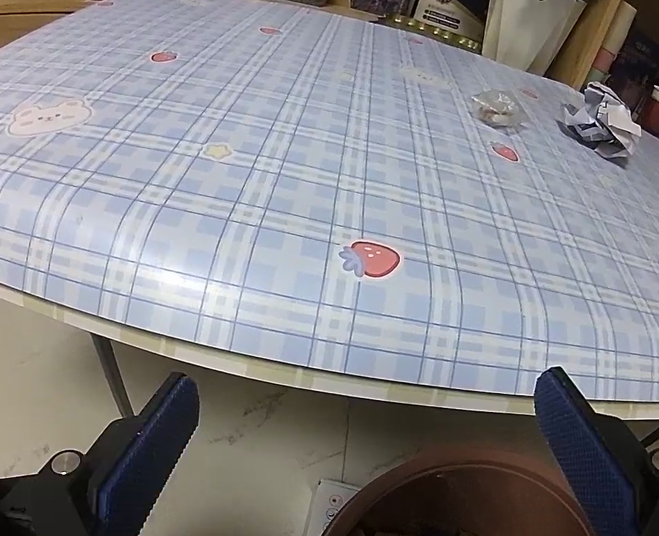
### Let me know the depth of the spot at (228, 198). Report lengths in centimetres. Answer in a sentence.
The depth is 21.8 centimeters.

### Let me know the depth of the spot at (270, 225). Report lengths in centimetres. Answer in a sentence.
The depth is 20.9 centimeters.

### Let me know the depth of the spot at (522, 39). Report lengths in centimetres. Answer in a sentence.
The depth is 59.5 centimeters.

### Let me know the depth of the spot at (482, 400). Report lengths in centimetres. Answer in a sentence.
The depth is 19.4 centimeters.

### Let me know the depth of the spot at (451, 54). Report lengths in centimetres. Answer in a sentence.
The depth is 54.9 centimeters.

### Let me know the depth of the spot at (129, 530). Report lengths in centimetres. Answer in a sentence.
The depth is 6.7 centimeters.

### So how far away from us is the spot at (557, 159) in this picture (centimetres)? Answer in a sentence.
The spot at (557, 159) sits about 36.2 centimeters away.

